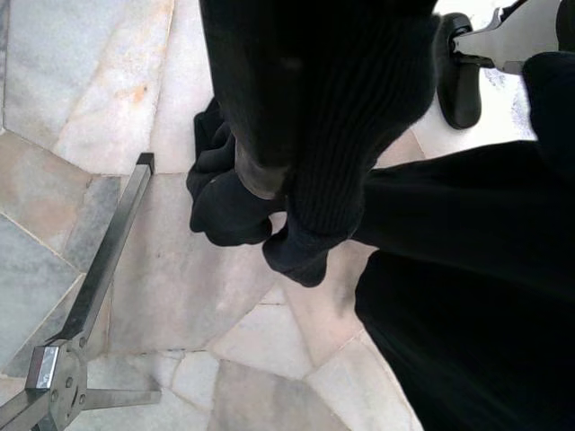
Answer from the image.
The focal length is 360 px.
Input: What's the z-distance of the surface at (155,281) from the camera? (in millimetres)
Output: 613 millimeters
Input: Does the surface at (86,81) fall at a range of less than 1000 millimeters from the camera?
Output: Yes
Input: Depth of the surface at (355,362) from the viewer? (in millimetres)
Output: 663 millimeters
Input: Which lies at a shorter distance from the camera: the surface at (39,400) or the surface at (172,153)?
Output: The surface at (39,400)
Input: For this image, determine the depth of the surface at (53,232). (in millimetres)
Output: 591 millimeters
